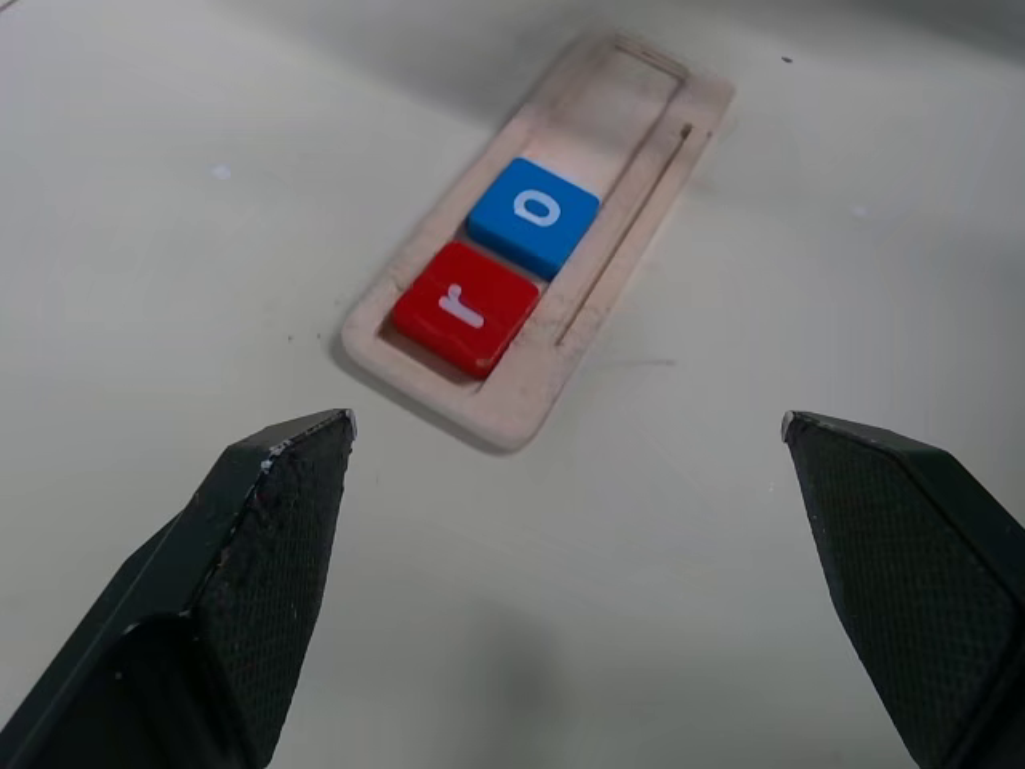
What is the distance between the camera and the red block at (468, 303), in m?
Approximately 0.173m.
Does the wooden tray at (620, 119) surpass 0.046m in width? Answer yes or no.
Yes.
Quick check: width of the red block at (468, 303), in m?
About 0.030m across.
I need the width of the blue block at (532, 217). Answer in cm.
Around 3.1cm, I'd say.
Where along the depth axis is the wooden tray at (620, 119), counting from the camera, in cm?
Maybe 21.5cm.
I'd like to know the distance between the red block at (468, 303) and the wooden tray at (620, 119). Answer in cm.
9.5cm or so.
